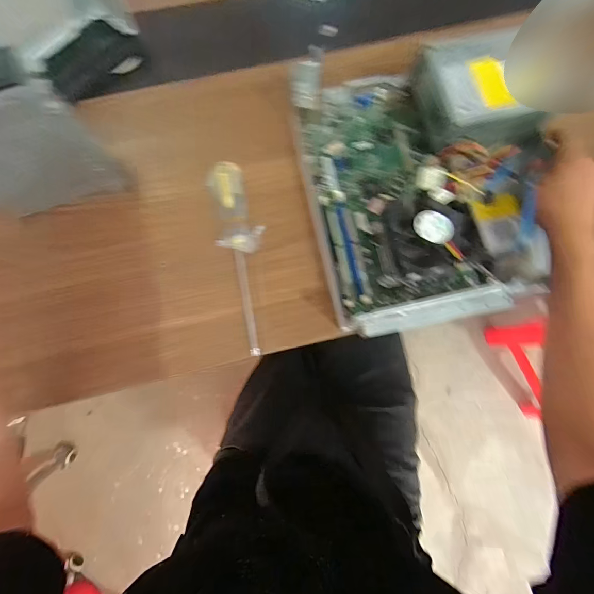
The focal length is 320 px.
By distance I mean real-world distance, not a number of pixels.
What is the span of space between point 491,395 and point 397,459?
0.785 m

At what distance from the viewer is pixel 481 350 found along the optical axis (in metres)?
1.083

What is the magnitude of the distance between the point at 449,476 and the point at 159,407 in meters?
0.978

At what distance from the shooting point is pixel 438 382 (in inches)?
42.57

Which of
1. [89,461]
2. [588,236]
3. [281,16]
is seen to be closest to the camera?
[588,236]

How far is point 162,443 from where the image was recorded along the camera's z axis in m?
1.031

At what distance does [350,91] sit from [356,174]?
0.371 feet

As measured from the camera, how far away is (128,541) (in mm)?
982

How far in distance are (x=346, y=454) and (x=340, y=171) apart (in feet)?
1.289

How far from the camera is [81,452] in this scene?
39.56 inches

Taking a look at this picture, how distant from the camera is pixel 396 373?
19.04 inches

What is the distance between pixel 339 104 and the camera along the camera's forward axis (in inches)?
17.15

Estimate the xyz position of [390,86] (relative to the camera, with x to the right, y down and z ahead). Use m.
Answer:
(0.126, -0.283, 0.428)

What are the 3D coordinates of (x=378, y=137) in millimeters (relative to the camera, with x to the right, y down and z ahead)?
(117, -230, 457)

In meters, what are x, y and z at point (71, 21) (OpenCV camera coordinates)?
(-0.318, -0.388, 0.449)

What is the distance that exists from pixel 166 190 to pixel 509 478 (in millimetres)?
1260

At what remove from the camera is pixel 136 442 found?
1.031 meters

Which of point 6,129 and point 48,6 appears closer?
point 6,129

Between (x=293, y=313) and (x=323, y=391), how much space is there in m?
0.144

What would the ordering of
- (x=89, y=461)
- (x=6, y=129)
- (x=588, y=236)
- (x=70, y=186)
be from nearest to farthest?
(x=6, y=129)
(x=588, y=236)
(x=70, y=186)
(x=89, y=461)

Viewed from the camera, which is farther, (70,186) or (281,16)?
(281,16)

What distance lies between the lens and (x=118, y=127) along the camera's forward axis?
1.397 feet

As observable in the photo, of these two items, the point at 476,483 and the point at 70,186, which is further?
the point at 476,483
